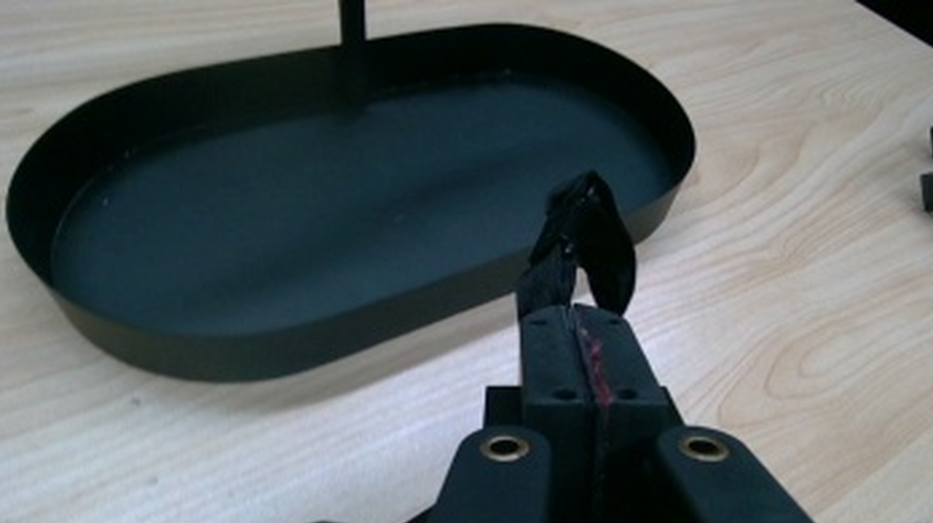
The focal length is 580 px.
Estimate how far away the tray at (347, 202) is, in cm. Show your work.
Physical span ≈ 29.7 cm
Opposite edges: (51, 291), (640, 66)
Apparent span = √((640 − 51)² + (291 − 66)²) = 631 px
Distance = focal length × physical span ÷ apparent span = 580 × 29.7 ÷ 631 = 27.3 cm
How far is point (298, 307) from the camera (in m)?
0.227
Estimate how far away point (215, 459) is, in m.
0.190
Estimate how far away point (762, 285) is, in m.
0.281
